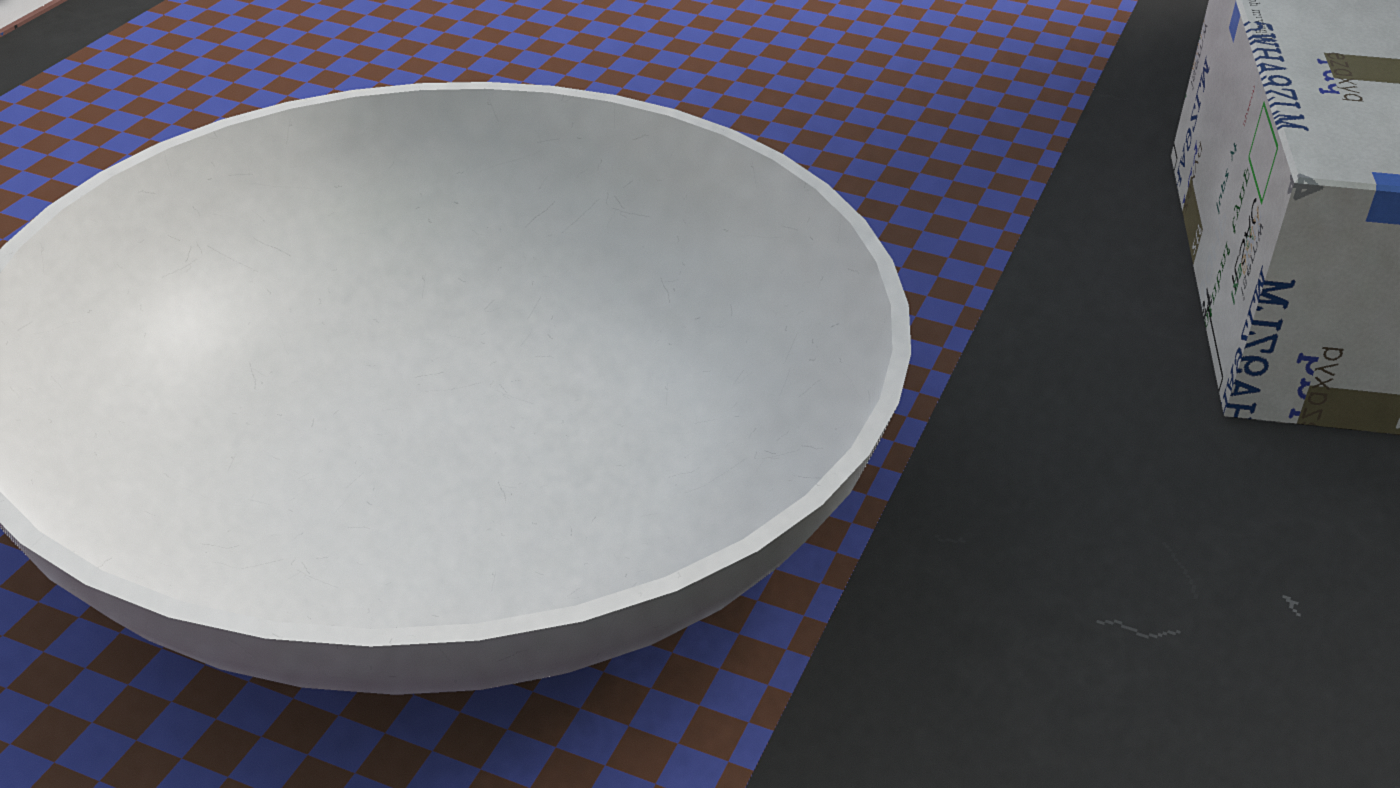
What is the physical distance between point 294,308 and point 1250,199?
7.40 inches

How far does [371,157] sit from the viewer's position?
31.8cm

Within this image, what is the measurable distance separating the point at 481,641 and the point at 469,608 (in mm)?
56

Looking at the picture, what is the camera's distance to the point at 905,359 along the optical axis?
0.25 m

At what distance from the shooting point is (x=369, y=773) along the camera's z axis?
233 mm

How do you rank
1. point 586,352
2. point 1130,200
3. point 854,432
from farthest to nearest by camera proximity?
point 1130,200, point 586,352, point 854,432

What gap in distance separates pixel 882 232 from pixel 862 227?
78 millimetres

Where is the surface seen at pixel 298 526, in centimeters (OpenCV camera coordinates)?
(-6.9, 2.3, 26.9)

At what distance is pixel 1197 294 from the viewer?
34.1cm

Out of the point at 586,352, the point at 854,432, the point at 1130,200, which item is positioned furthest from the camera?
the point at 1130,200

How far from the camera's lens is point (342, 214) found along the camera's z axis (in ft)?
1.04

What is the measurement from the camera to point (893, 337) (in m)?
0.25

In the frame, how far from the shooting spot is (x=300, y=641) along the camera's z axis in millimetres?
198

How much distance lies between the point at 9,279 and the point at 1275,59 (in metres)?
0.24

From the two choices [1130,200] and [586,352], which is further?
[1130,200]

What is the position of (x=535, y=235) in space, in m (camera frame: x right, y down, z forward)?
(-0.034, -0.033, 0.321)

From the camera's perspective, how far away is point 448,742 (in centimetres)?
23.8

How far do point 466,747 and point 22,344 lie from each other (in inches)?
4.07

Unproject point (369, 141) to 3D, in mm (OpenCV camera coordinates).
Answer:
(-67, -51, 317)

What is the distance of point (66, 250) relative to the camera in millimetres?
278

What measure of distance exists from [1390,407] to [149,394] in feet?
0.76

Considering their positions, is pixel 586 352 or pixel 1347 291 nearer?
pixel 1347 291

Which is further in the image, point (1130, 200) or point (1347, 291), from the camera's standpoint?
point (1130, 200)
